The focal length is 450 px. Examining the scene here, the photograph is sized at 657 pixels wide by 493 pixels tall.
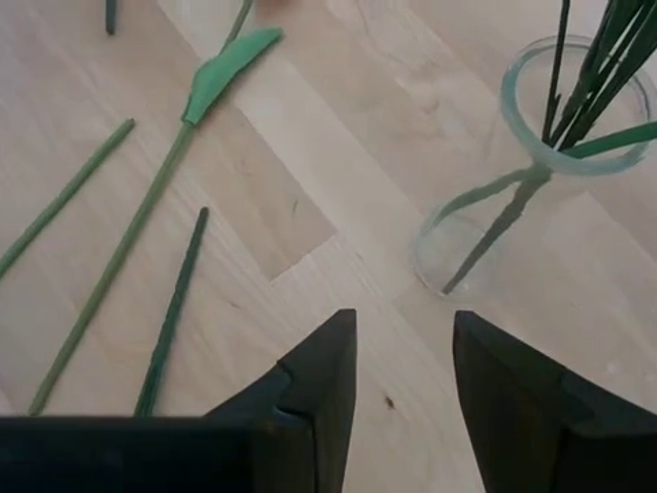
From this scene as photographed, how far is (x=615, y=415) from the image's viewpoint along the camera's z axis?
0.06 m

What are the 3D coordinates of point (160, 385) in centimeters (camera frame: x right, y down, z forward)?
(-8.6, 7.2, 23.6)

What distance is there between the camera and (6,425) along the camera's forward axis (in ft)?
0.12

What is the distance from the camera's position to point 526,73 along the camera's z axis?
0.13 meters

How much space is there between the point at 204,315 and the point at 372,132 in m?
0.15

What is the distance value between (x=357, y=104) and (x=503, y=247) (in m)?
0.13

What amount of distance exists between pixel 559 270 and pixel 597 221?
42 millimetres

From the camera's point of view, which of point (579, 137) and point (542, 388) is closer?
point (542, 388)

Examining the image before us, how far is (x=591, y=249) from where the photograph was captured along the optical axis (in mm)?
251

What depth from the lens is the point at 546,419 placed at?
0.196 ft

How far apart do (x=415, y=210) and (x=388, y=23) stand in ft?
0.46

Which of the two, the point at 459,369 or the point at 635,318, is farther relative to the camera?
the point at 635,318

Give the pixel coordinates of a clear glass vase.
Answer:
(544, 178)

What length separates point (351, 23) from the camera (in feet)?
1.00

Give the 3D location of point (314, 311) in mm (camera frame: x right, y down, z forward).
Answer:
(-7, 36, 245)

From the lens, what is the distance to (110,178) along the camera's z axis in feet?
0.90

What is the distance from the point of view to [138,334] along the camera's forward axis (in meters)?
0.24

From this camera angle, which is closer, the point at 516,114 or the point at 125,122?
the point at 516,114
